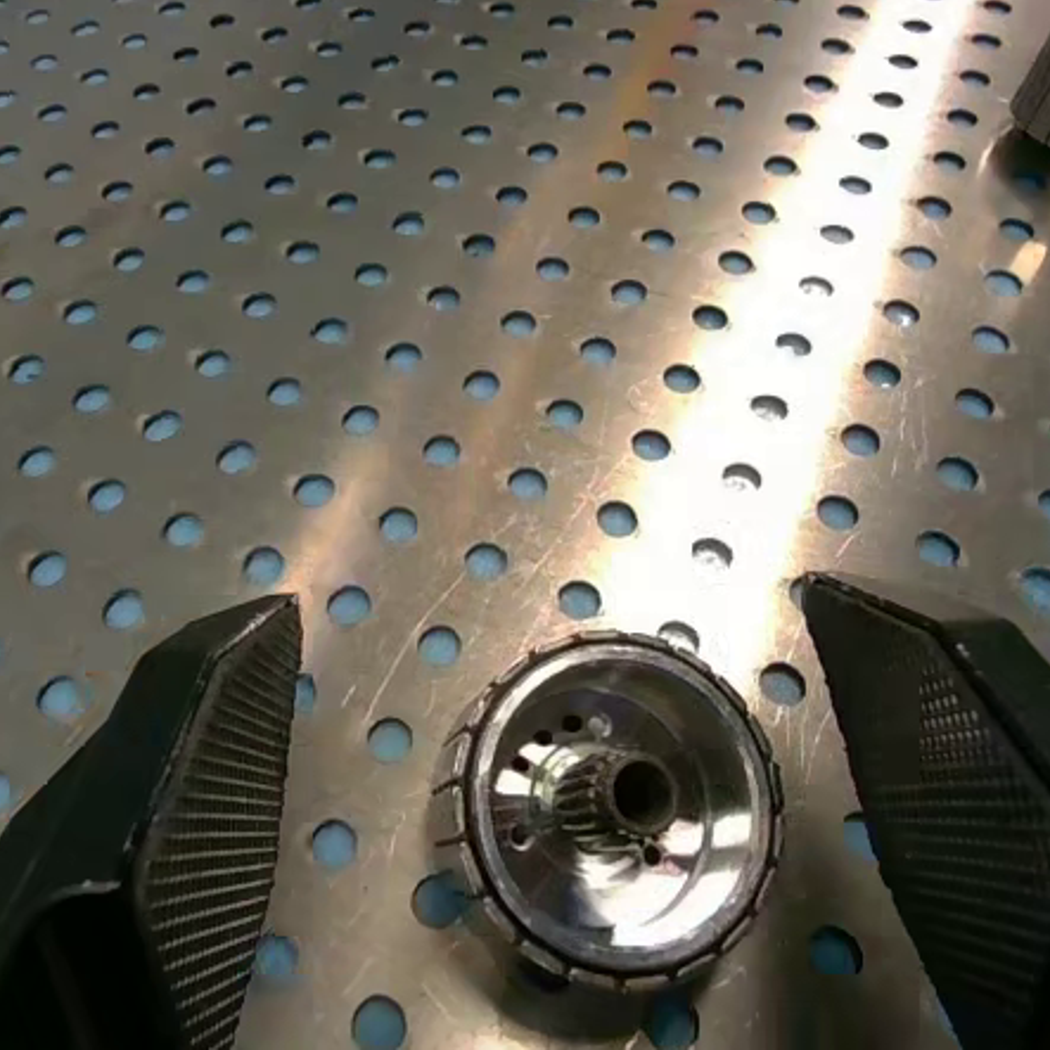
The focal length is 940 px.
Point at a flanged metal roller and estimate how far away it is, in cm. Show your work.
Position in the image: (607, 811)
Edge pixels: (512, 669), (724, 949)
Size in pixels = sqrt((724 - 512)^2 + (949 - 669)^2) = 351 px
True size: about 3.7 cm
Depth = focal length * true size / size in pixels = 940 * 3.7 / 351 = 9.9 cm
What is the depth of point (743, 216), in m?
0.177
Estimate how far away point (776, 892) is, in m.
0.110
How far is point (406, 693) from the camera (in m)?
0.125
